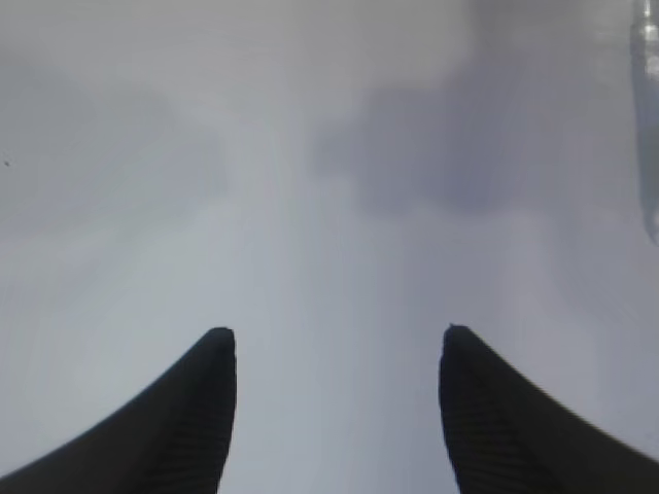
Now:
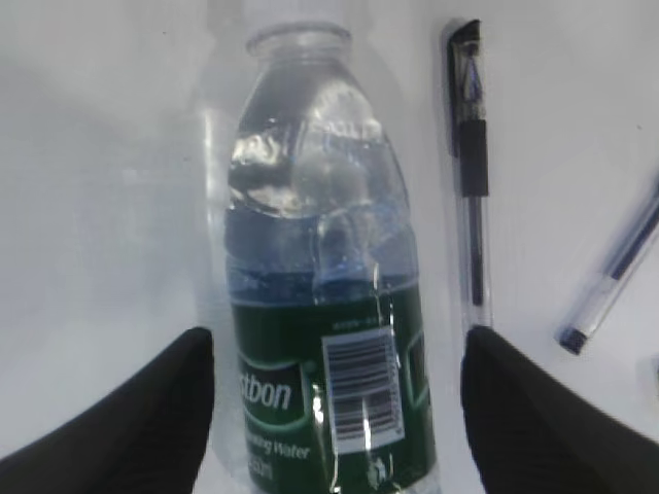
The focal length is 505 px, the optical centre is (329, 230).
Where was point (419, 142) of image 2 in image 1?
out of view
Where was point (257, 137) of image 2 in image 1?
out of view
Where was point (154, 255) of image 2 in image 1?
[616, 96]
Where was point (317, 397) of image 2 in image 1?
out of view
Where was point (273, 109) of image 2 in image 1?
out of view
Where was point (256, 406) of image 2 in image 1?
out of view
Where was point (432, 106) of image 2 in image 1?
out of view
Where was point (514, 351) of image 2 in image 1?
on the gripper
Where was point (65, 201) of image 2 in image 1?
[566, 58]
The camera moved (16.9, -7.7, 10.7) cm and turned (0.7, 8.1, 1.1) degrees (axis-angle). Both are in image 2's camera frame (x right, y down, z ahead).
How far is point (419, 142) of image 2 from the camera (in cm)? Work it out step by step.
Same point in image 1: out of view, so can't triangulate
Estimated depth: about 19.9 cm
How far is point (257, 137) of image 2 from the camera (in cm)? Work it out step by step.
Same point in image 1: out of view, so can't triangulate
Estimated depth: about 14.9 cm
